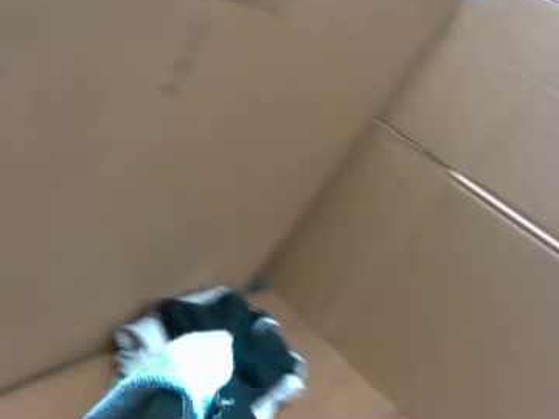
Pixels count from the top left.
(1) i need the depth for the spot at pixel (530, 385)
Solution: 935 millimeters.
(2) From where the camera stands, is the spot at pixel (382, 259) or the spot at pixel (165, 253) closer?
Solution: The spot at pixel (165, 253).
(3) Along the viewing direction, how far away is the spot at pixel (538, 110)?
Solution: 887 millimeters.
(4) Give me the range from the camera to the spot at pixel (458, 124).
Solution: 951 millimeters.
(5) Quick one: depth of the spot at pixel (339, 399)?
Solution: 1026 millimeters.
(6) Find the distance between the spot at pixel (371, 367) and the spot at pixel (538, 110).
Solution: 575 millimeters.
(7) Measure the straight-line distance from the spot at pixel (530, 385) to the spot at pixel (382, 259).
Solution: 326 millimeters.
